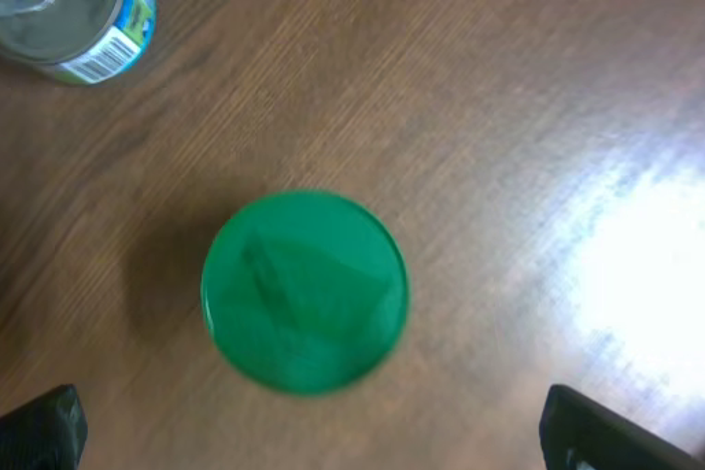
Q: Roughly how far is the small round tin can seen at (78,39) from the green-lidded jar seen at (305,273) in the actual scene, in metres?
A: My estimate is 0.154 metres.
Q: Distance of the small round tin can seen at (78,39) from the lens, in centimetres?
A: About 19.6 centimetres from the camera.
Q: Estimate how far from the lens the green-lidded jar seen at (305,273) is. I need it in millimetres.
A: I'd say 137 millimetres.
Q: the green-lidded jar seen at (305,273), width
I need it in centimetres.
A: Maybe 6.4 centimetres.
